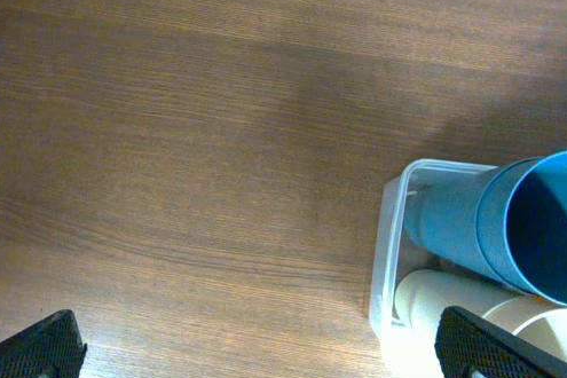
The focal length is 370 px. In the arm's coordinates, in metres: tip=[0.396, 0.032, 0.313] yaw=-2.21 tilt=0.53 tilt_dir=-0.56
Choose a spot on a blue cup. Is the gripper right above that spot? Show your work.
Blue cup: pixel (526, 222)
Spot straight below the gripper: (274, 248)
Error right in the picture ≈ 0.204 m
Error up in the picture ≈ 0.031 m
Picture right, in the arm's axes = (cos(yaw), sin(yaw)) = (cos(-2.21), sin(-2.21)) = (-0.597, -0.803)
Picture up, in the arm's axes = (-sin(yaw), cos(yaw)) = (0.803, -0.597)
Move = error right * picture right + error up * picture up = 0.204 * (-0.597, -0.803) + 0.031 * (0.803, -0.597) = (-0.097, -0.182) m
New position = tip + move = (0.396, 0.032) + (-0.097, -0.182) = (0.299, -0.150) m
Length of the move = sqrt((-0.097)^2 + (-0.182)^2) = 0.206 m
Lined up (within 0.02 m)? 0.206 >= 0.02, so no
